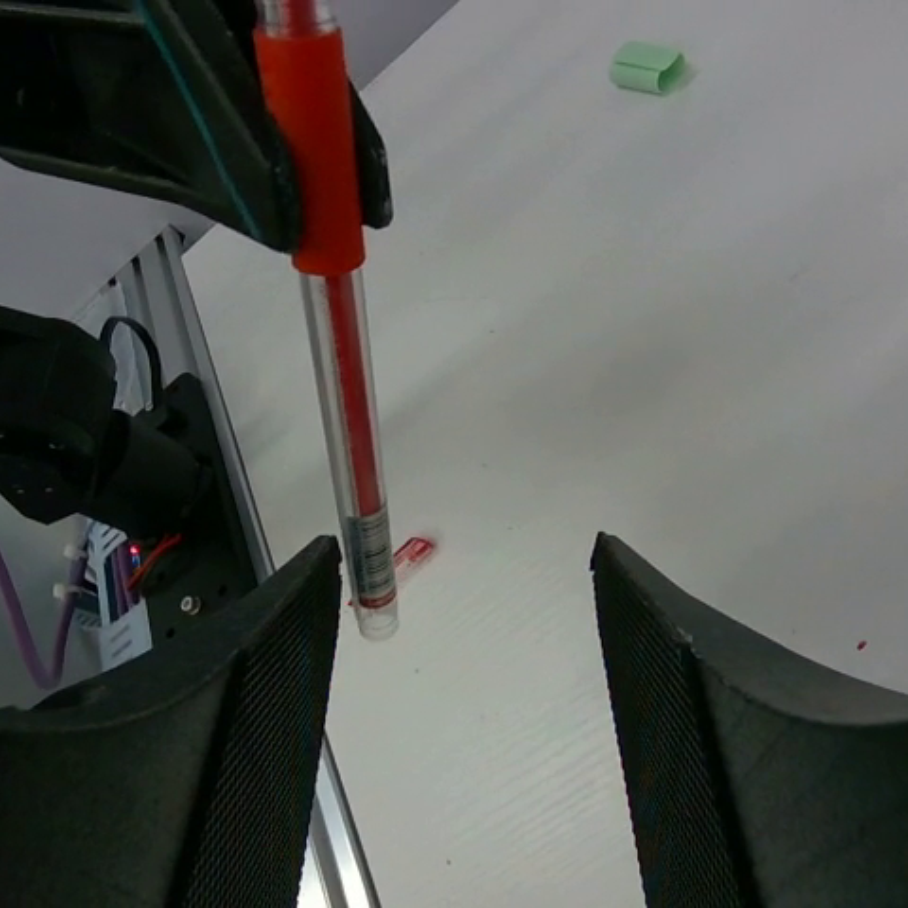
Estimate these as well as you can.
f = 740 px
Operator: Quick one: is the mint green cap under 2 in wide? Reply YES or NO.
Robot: YES
